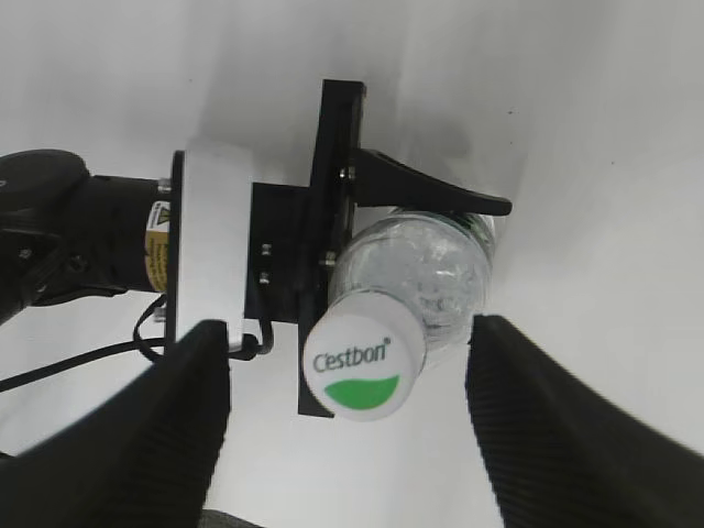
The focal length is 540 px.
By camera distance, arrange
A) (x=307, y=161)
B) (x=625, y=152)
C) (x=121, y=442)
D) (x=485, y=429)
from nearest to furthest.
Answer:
1. (x=121, y=442)
2. (x=485, y=429)
3. (x=625, y=152)
4. (x=307, y=161)

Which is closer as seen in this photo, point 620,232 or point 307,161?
point 620,232

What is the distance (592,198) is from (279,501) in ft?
0.923

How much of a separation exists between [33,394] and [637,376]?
435 millimetres

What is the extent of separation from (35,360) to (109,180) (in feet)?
0.823

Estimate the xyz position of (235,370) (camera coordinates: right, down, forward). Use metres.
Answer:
(-0.080, 0.085, 0.363)

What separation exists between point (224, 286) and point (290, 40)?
18.3 cm

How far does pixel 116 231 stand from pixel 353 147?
4.36 inches

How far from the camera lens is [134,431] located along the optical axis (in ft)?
0.249

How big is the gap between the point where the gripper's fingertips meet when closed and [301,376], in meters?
0.141

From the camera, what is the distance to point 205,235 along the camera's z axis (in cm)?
17.2

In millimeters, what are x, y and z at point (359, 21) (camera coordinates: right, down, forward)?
(2, -119, 290)

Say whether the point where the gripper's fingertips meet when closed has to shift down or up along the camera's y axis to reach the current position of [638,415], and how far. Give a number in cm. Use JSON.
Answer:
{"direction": "down", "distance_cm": 6.3}

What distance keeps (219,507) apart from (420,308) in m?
0.296

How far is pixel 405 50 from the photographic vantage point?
28.5 centimetres

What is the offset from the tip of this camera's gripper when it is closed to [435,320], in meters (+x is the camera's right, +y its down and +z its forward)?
(0.028, 0.001, 0.061)

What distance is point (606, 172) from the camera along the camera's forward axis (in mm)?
264

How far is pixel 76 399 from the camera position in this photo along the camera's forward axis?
0.420m

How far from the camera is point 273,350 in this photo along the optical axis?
1.149ft

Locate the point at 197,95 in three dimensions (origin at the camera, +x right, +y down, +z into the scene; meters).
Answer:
(-0.097, -0.091, 0.333)

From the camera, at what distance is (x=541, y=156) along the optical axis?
10.73 inches

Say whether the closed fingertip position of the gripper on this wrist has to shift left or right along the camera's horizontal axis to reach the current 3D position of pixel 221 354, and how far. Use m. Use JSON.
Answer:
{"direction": "left", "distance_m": 0.027}

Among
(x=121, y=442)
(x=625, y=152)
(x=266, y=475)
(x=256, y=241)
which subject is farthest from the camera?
(x=266, y=475)

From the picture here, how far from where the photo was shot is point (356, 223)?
0.309m

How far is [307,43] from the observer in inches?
11.91

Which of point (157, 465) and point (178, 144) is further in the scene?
point (178, 144)

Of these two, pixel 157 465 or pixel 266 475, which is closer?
pixel 157 465
